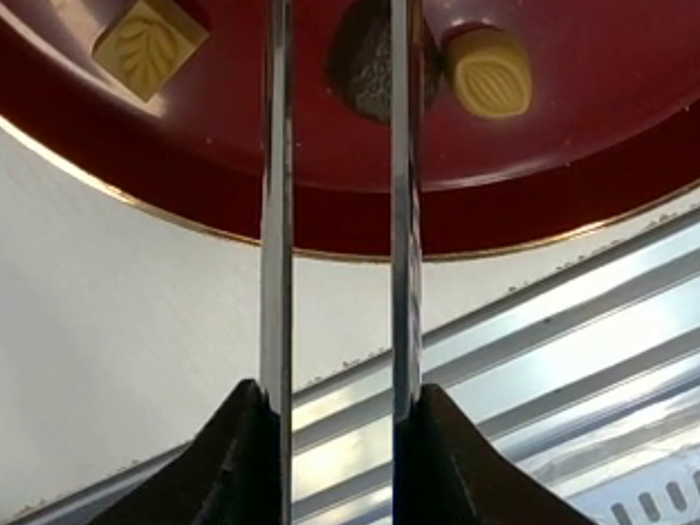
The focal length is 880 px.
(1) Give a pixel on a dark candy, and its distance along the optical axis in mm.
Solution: (x=364, y=61), 227 mm
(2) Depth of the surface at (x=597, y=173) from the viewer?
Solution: ~252 mm
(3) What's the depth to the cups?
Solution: I can't tell, because I don't see any cups.
